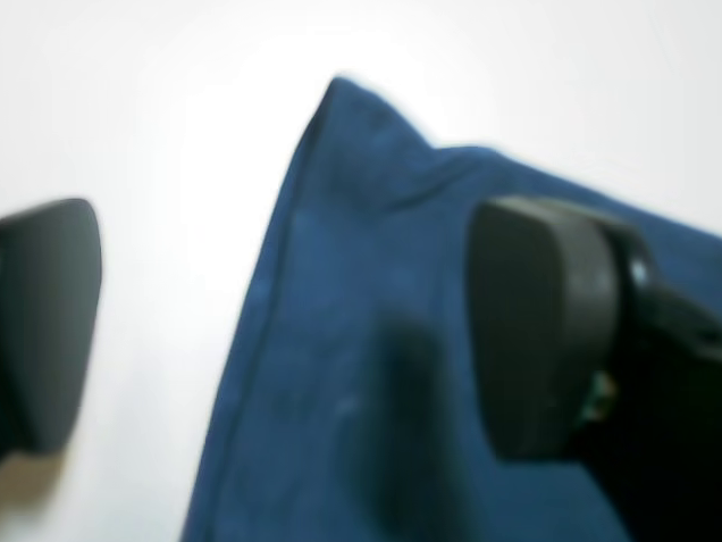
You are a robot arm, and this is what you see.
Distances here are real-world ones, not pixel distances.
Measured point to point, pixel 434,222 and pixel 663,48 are 3.9 inches apart.
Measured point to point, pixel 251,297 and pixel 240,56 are 2.8 inches apart.
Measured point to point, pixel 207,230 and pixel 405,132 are 2.4 inches apart.
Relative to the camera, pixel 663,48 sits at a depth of 8.0 inches.
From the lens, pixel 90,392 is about 5.5 inches away.
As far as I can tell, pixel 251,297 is 6.1 inches from the camera.
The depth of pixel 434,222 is 6.7 inches.
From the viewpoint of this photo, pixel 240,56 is 6.8 inches away.
